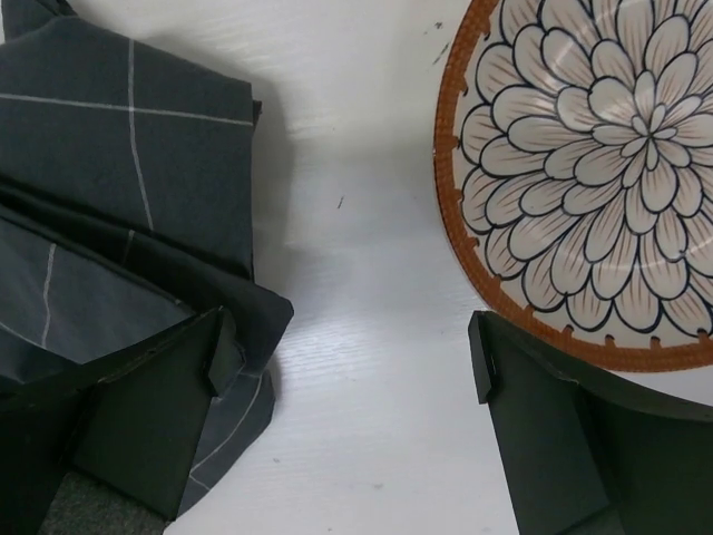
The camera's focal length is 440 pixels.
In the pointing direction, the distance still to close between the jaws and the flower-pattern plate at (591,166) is 0.088 m.
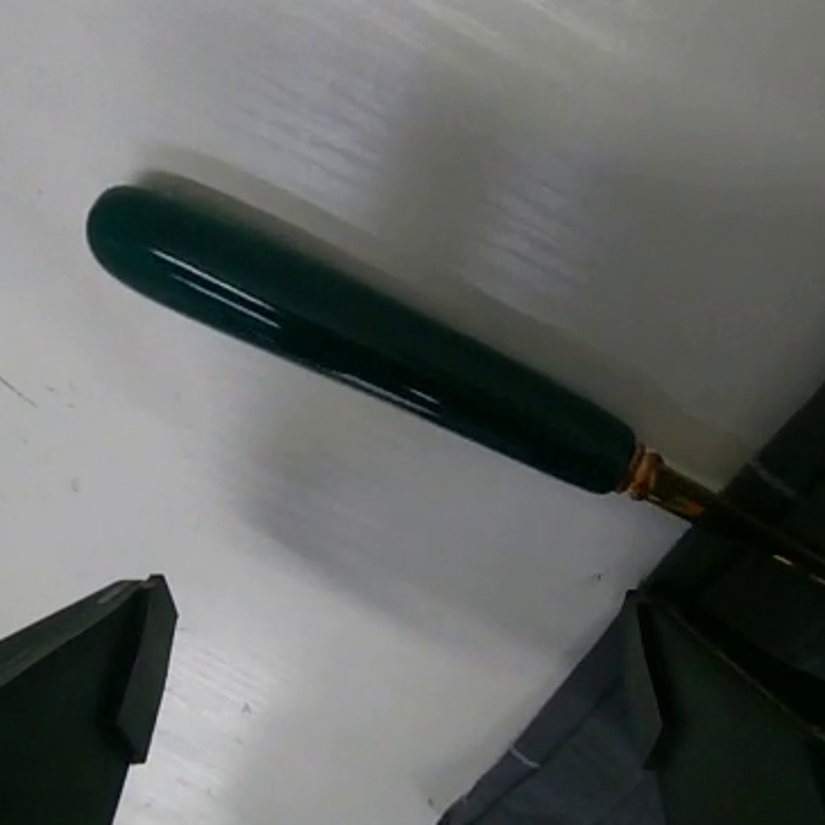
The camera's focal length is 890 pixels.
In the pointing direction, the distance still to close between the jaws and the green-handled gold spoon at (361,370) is 0.015 m.
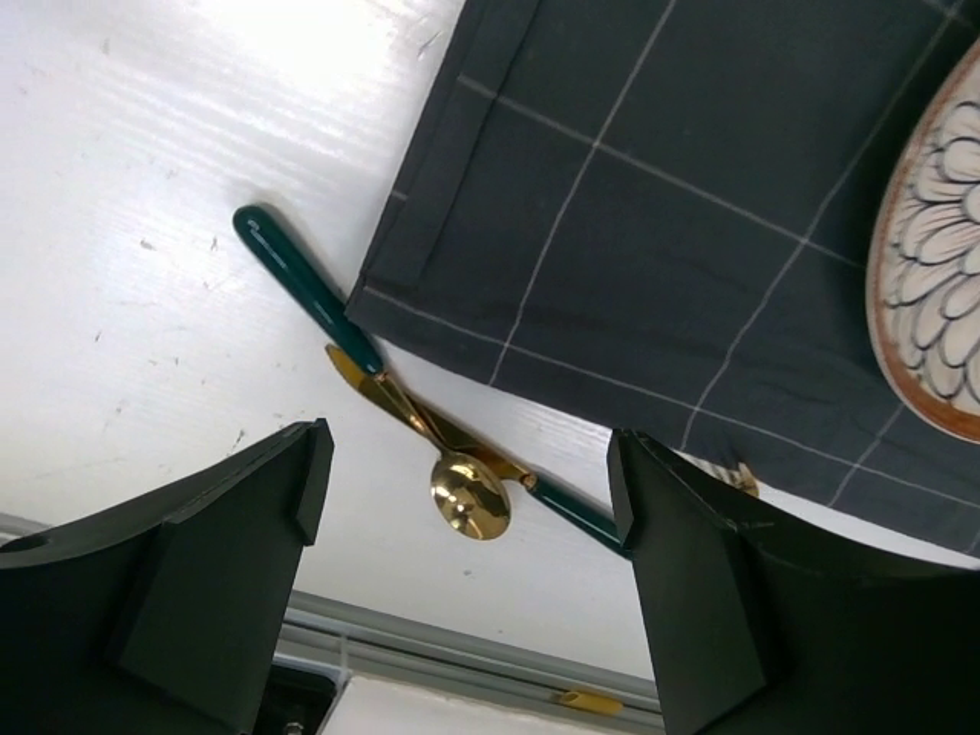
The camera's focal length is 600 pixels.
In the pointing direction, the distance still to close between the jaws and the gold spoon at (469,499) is 0.049 m.
